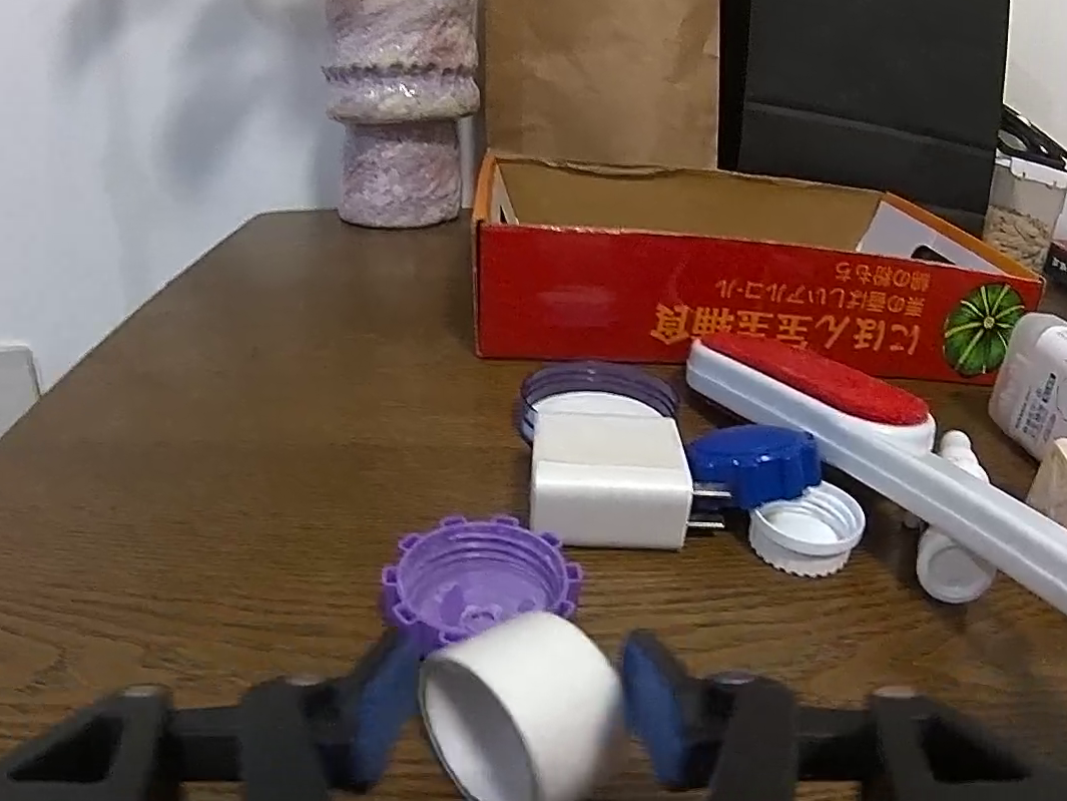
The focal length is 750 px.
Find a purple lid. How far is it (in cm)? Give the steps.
Location: (462, 577)
Edge pixels: (382, 597), (562, 554)
Size in pixels = sqrt((562 - 382)^2 + (597 - 554)^2) = 185 px
Real size: about 5.2 cm
Depth = focal length * real size / size in pixels = 750 * 5.2 / 185 = 21.1 cm
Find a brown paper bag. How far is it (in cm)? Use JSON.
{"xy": [601, 29], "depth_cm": 55.2}
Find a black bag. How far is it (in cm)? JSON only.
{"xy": [863, 25], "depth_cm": 49.7}
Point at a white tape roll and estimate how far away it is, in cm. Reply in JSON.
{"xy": [517, 704], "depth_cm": 13.3}
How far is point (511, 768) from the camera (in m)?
0.144
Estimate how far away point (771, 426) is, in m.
0.264
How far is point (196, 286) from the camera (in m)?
0.472
